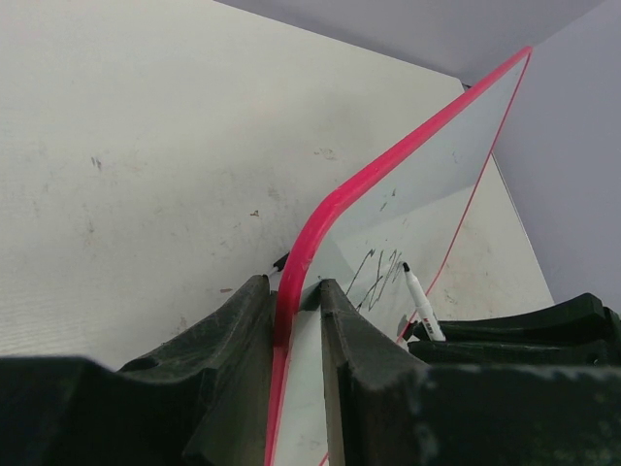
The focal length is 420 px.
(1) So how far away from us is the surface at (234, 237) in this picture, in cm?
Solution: 41.1
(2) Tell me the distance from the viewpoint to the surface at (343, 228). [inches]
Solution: 5.5
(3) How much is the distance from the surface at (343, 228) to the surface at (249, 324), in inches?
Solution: 2.1
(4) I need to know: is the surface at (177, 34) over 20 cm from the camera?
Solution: yes
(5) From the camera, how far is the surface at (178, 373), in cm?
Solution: 6.5
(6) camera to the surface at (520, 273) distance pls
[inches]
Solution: 30.9
